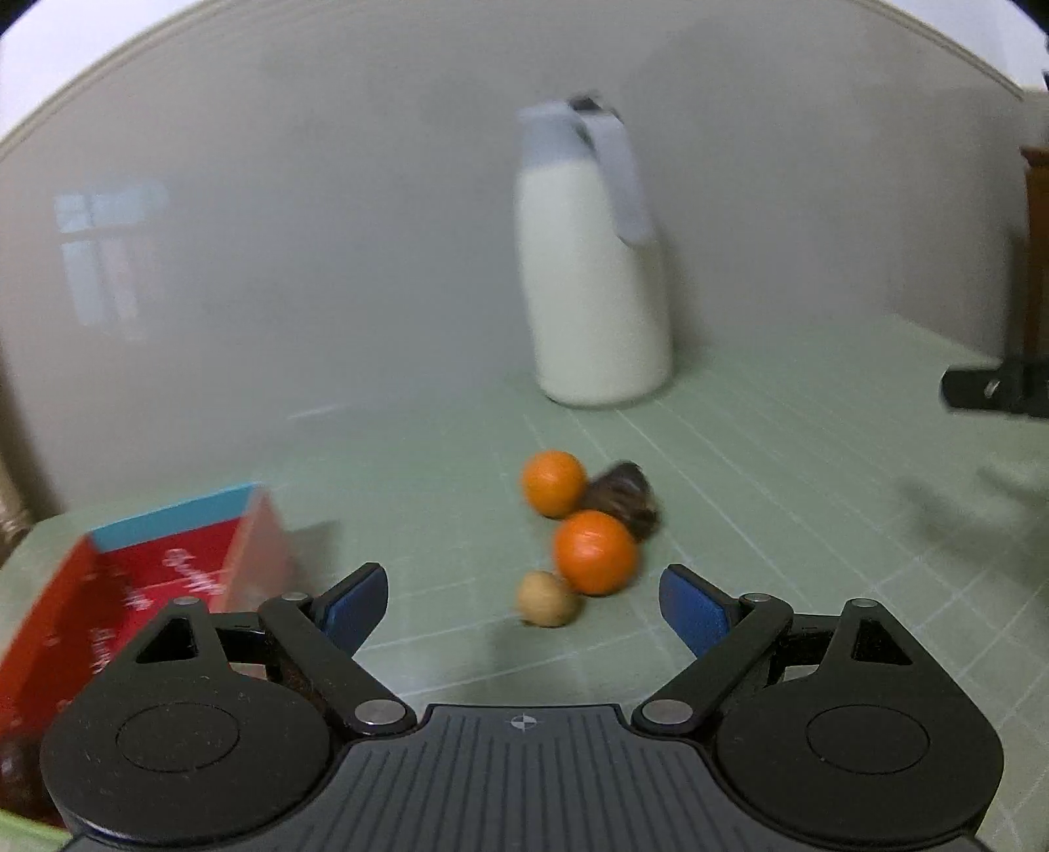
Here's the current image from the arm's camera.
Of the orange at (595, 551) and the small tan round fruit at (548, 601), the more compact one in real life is the small tan round fruit.
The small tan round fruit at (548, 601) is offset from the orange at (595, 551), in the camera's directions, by 22 mm to the left, 21 mm down and 9 mm back.
